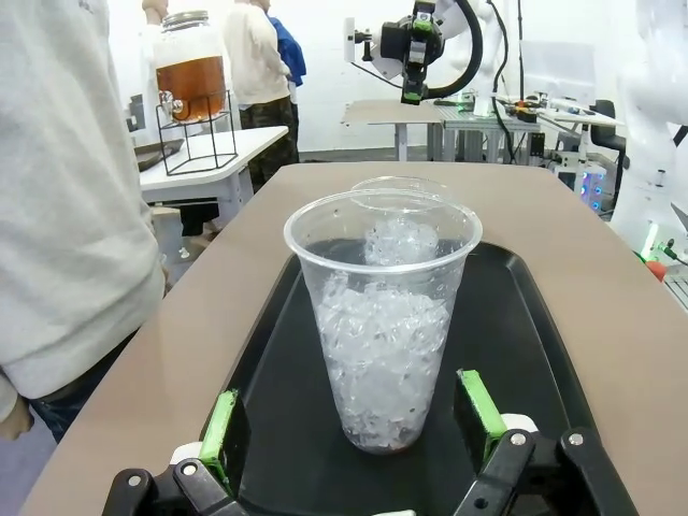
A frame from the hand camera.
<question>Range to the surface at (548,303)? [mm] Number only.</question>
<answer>357</answer>
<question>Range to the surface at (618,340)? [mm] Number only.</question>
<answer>297</answer>
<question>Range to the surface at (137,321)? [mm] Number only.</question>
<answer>435</answer>
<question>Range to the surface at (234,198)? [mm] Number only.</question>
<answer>1057</answer>
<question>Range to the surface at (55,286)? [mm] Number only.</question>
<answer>316</answer>
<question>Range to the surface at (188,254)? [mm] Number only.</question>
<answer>2419</answer>
